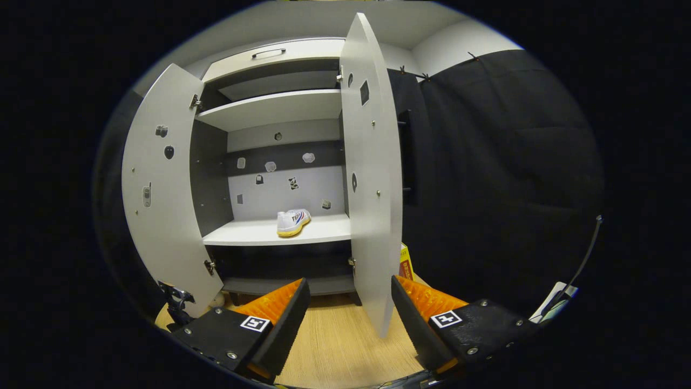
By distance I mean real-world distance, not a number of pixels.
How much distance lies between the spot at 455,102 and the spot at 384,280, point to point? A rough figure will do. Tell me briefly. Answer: Best guess: 1116 mm.
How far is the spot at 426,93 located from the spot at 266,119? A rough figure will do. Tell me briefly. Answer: Just about 1062 mm.
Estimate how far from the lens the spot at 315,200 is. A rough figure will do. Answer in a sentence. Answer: That's 727 mm.
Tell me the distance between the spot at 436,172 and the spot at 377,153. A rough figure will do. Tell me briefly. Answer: Just about 945 mm.
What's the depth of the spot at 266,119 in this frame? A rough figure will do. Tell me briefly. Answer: About 555 mm.
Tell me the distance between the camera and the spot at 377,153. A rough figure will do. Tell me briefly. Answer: Roughly 205 mm.
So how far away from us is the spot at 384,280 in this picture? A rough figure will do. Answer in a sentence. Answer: The camera is 221 mm from the spot at 384,280.
